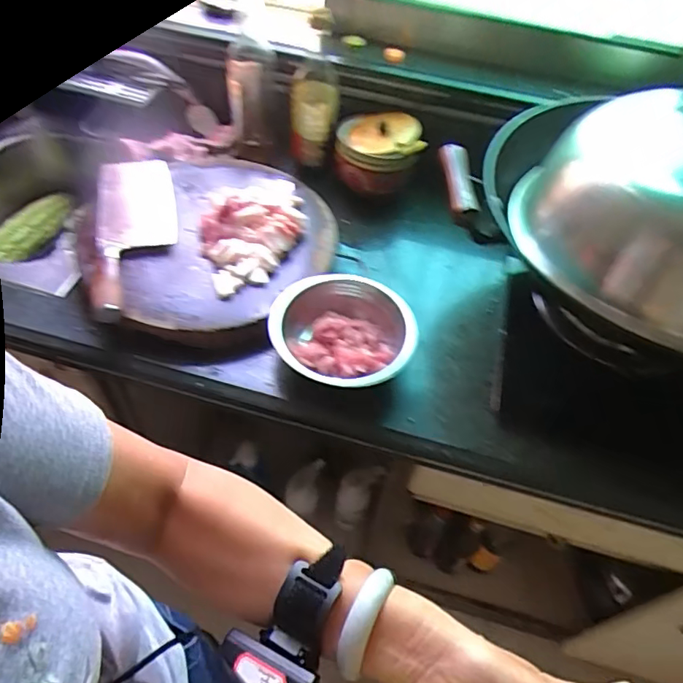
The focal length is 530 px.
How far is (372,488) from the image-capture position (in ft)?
3.697

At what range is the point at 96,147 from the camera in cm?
94.0

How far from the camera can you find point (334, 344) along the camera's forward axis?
25.77 inches

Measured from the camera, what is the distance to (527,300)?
795mm

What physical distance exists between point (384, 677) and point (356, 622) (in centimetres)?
3.7

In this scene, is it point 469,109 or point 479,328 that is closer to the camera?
point 479,328

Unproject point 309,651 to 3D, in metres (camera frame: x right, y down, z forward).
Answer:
(-0.020, 0.195, 0.332)

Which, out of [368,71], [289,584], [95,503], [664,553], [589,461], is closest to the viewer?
[95,503]

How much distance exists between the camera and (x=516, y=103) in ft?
2.639

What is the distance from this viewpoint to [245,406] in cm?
62.9

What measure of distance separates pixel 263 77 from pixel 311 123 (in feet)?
0.445

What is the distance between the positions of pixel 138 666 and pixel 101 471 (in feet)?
0.610

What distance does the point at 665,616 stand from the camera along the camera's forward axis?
0.814 m

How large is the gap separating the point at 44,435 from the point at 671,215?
0.579 m

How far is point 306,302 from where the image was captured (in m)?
0.679

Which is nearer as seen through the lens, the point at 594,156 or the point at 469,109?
the point at 594,156

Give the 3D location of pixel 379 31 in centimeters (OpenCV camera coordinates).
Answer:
(6.1, -49.4, 84.1)

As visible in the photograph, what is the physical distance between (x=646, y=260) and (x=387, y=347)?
30.1 centimetres

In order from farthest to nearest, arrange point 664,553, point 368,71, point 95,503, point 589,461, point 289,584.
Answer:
point 368,71, point 664,553, point 589,461, point 289,584, point 95,503

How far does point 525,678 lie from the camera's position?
310 mm

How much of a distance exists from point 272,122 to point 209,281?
38.8cm

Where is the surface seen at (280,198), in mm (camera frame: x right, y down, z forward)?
(-87, -203, 752)

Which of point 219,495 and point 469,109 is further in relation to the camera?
point 469,109
